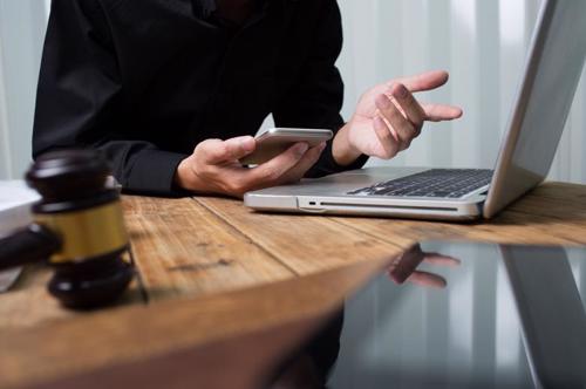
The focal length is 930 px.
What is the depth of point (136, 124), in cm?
124.5
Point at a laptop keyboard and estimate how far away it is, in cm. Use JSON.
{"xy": [431, 184], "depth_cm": 92.9}
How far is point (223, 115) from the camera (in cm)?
127.4
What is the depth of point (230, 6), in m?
1.24
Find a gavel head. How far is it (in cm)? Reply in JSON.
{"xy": [82, 227], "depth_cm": 60.9}
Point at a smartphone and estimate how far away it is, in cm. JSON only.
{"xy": [283, 142], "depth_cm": 95.2}
